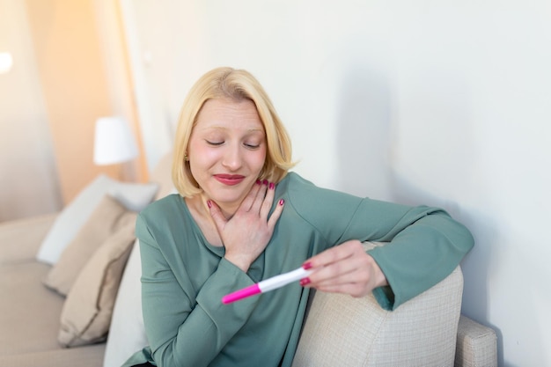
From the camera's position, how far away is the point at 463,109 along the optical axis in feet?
3.65

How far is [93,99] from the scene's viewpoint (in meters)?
4.56

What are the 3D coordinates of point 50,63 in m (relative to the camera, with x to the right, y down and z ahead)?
(-1.75, -0.93, 4.41)

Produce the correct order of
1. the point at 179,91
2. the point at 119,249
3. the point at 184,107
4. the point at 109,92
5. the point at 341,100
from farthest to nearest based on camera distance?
1. the point at 109,92
2. the point at 179,91
3. the point at 119,249
4. the point at 341,100
5. the point at 184,107

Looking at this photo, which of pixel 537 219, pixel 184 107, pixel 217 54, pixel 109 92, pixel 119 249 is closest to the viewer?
pixel 537 219

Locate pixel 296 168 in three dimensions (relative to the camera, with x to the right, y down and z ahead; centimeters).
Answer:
(7, -5, 192)

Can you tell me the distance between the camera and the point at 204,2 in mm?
2330

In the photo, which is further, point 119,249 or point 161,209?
point 119,249

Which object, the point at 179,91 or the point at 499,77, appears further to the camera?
the point at 179,91

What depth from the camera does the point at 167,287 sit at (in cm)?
116

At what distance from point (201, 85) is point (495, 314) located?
2.50ft

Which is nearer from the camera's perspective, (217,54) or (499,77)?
(499,77)

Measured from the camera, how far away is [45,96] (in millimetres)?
4453

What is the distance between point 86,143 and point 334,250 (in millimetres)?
4043

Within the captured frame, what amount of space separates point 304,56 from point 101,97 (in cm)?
329

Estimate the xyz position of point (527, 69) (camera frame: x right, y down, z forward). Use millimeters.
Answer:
(428, -193, 959)

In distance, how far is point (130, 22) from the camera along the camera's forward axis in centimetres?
367

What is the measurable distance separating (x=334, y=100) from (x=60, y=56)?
3471mm

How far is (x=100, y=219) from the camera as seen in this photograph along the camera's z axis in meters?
2.39

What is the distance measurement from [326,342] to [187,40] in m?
1.89

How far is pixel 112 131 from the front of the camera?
3.23 metres

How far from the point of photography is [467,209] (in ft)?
3.78

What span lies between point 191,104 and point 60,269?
1488mm
